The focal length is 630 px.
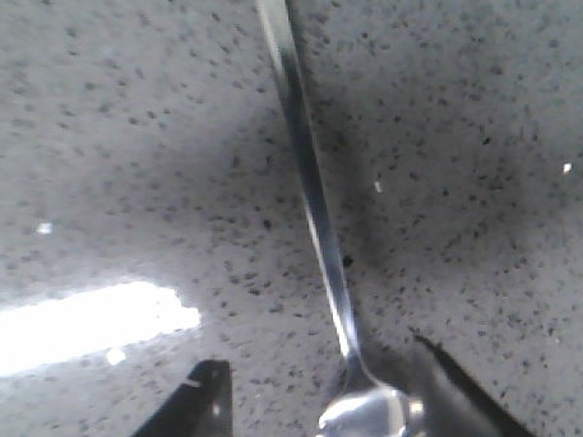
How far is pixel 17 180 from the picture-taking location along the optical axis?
179 millimetres

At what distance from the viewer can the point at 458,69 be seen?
18.8cm

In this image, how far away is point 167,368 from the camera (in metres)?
0.190

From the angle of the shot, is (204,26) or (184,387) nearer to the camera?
(184,387)

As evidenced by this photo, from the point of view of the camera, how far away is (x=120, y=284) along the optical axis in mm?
186

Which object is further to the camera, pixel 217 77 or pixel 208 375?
pixel 217 77

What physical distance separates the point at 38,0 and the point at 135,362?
0.105m

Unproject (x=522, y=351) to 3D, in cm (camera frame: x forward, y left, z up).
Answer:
(20.1, -7.5, -4.3)

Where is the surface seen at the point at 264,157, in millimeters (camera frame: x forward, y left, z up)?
(185, 8, 18)

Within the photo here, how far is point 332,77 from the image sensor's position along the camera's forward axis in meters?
0.184

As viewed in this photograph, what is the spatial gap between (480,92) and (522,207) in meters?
0.038

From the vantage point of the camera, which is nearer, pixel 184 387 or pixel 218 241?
pixel 184 387

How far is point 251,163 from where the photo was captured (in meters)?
0.185

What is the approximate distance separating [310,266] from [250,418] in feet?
0.168

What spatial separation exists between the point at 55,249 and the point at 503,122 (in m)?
0.138

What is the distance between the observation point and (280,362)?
0.193m

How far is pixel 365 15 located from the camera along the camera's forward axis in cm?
18.3

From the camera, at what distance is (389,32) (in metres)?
0.184

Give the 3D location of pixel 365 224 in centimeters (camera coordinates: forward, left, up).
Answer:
(19.0, -2.3, -0.2)

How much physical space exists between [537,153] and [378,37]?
0.061 m
